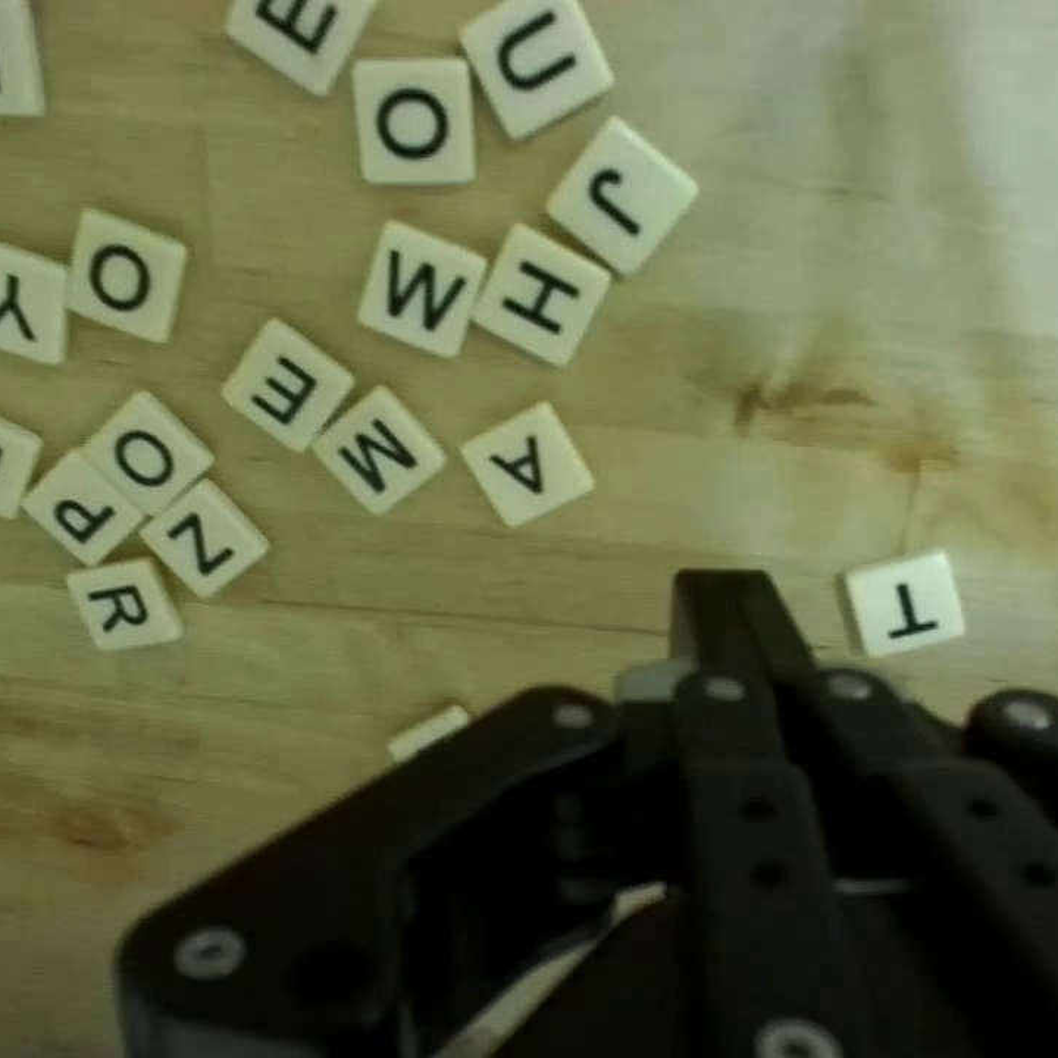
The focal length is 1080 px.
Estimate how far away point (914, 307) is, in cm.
18.4
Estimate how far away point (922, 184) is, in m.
0.176
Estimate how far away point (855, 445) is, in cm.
19.5
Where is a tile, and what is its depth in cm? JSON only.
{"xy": [622, 200], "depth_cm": 17.8}
